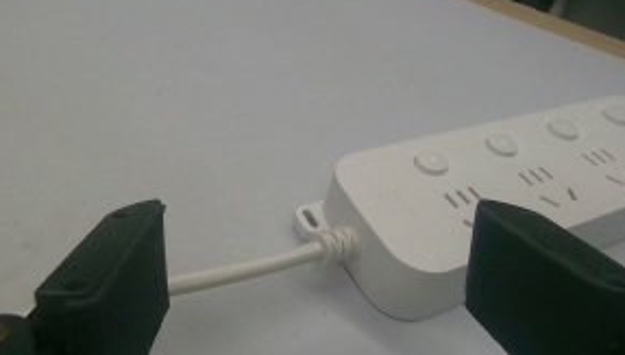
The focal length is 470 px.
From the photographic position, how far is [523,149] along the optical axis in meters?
0.226

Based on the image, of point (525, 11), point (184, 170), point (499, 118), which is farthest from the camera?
point (525, 11)

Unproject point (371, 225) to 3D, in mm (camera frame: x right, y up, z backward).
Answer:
(21, -17, -172)

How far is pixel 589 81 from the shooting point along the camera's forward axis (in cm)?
35.6

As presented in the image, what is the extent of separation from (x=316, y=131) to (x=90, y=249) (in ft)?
0.635

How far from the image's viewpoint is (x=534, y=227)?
91mm

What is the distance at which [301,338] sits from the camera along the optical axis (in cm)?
16.9

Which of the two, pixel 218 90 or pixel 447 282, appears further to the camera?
pixel 218 90

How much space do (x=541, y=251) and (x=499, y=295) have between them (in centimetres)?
1.4

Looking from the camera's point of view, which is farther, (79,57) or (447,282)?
(79,57)

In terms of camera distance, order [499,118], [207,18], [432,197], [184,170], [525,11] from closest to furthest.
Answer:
1. [432,197]
2. [184,170]
3. [499,118]
4. [207,18]
5. [525,11]

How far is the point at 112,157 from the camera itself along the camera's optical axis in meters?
0.223

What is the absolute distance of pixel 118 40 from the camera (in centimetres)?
30.4

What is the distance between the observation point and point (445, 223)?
0.179 metres

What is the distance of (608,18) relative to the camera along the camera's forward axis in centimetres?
143.8

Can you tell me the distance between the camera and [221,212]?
8.18 inches

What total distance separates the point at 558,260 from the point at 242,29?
29.6 centimetres

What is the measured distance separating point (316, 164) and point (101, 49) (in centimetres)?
16.5

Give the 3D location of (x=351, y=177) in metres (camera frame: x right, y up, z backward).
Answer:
(0.015, 0.000, -0.190)

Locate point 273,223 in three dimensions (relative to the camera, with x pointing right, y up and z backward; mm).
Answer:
(-18, -20, -208)

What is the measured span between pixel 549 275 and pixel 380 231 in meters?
0.090

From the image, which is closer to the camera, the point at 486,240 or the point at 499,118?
the point at 486,240

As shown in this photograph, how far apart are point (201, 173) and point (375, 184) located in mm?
86
